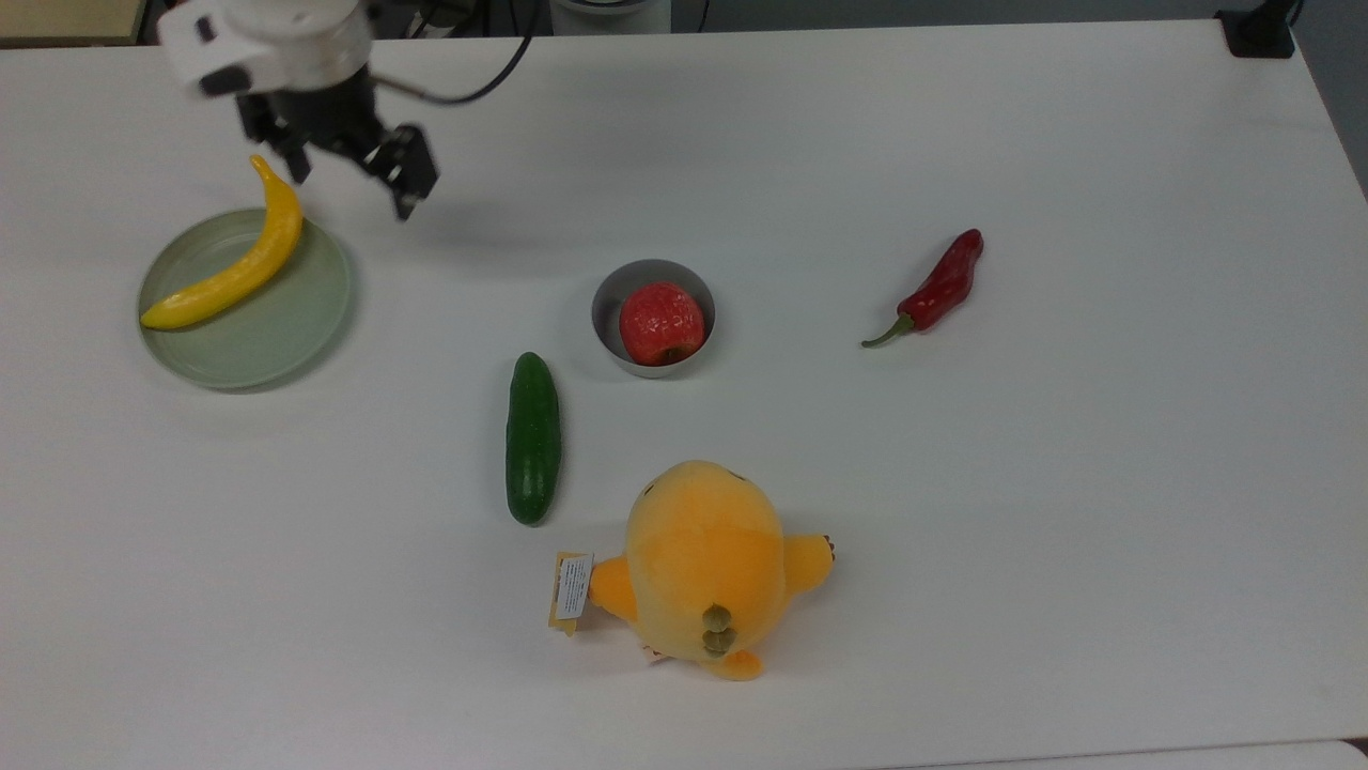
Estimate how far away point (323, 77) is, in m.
0.628
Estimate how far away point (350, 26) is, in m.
0.611
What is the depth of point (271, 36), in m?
0.591
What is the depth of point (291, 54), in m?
0.603
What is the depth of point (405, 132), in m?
0.710
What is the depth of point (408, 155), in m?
0.709
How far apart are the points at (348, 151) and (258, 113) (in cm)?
8.1
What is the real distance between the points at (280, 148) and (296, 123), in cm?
9.3
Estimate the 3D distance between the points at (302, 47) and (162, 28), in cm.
9.5
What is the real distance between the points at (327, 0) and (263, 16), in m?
0.039
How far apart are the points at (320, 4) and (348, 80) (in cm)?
7.4
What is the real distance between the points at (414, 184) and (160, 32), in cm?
19.3
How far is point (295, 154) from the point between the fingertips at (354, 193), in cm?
5.4
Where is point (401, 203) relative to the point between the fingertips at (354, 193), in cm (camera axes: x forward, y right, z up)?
-2.5, 4.7, -1.4
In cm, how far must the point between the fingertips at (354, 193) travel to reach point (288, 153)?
6.2
